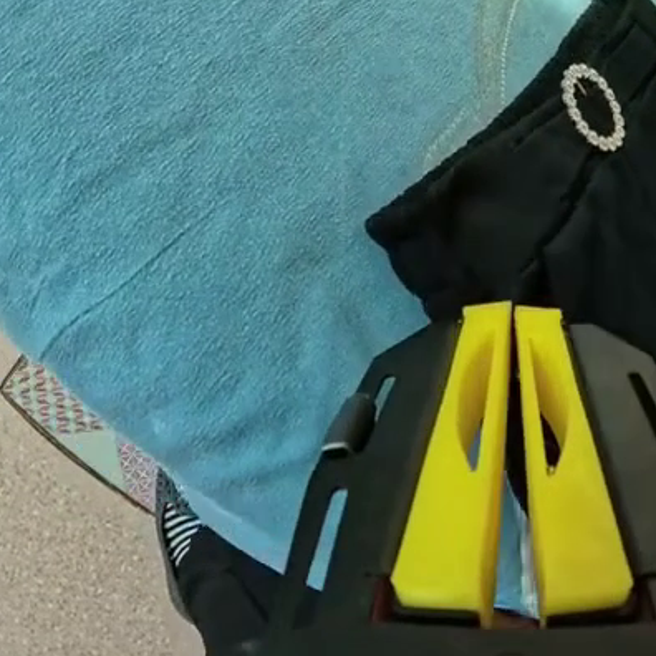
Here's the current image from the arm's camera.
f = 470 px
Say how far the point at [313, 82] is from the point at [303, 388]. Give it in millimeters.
About 167 mm
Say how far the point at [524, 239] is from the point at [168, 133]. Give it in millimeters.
About 236 mm
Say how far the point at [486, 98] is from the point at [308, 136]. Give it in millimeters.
About 155 mm
